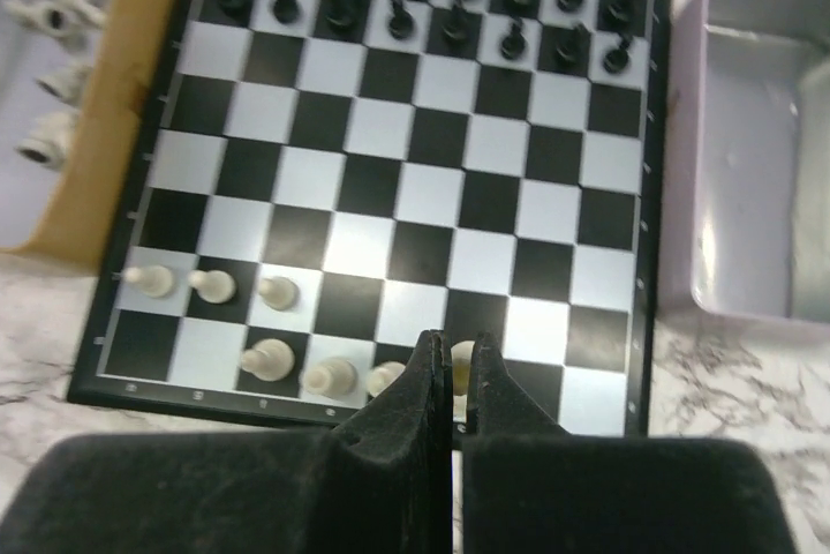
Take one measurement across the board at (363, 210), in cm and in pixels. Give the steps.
True span ≈ 27.7 cm
Endpoints: (121, 204), (658, 219)
Span in pixels = √((658 − 121)² + (219 − 204)²) = 537 px
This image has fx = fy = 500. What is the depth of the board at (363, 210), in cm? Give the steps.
Depth = focal length × true span / span in pixels = 500 × 27.7 / 537 = 25.8 cm
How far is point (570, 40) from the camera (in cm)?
27.9
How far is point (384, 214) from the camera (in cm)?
25.7
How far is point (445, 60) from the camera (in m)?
0.275
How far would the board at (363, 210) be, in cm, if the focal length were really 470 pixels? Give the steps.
Depth = focal length × true span / span in pixels = 470 × 27.7 / 537 = 24.2 cm
